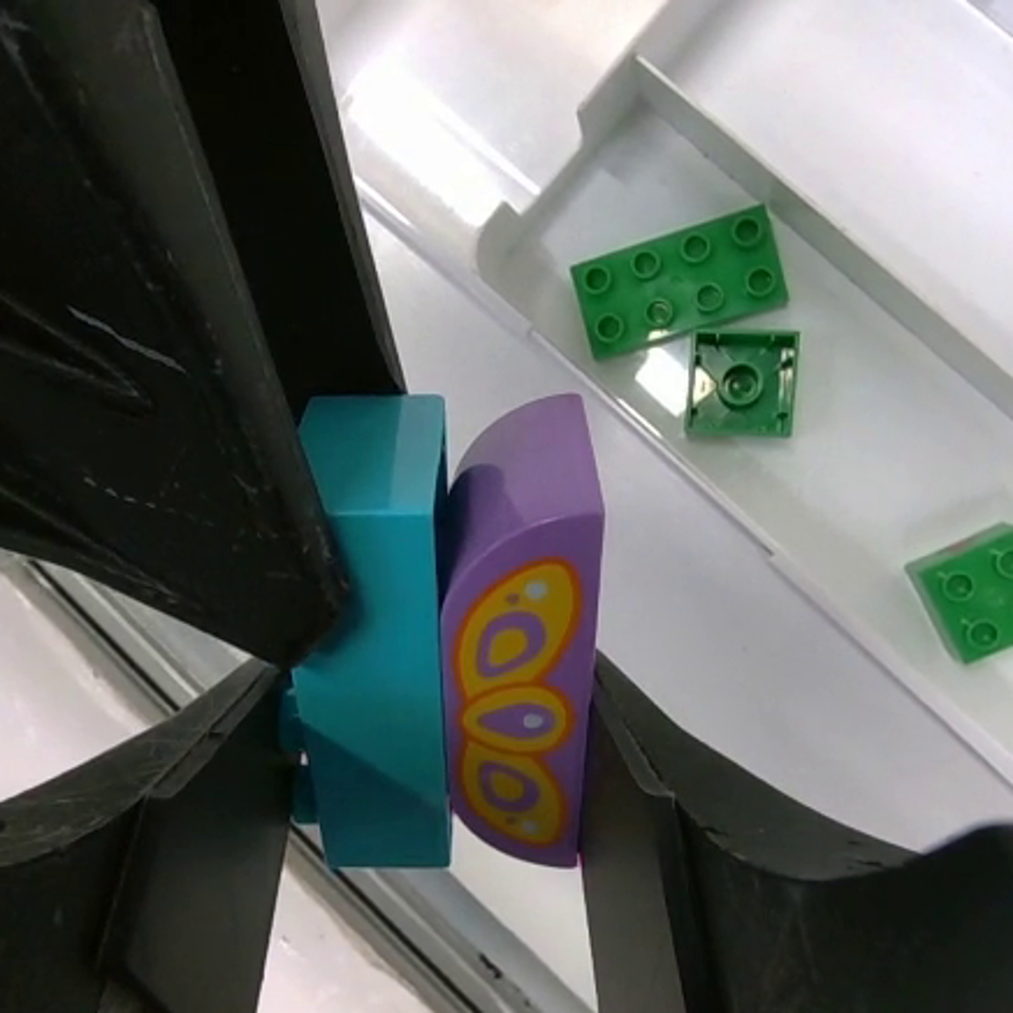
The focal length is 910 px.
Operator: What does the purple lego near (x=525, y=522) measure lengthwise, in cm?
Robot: ~6.4 centimetres
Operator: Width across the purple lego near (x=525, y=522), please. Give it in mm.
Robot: ~19 millimetres
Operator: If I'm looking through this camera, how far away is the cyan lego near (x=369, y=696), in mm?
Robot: ~118 millimetres
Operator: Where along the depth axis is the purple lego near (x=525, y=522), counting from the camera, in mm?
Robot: ~104 millimetres
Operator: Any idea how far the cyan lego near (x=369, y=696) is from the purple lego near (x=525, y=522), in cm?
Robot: ~3.2 centimetres
